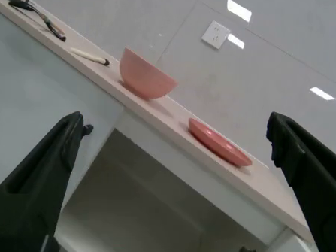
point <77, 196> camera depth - 0.716 metres
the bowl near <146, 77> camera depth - 0.503 metres
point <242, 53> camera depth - 0.978 metres
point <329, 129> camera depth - 0.920 metres
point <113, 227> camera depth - 0.700 metres
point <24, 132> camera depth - 0.539 metres
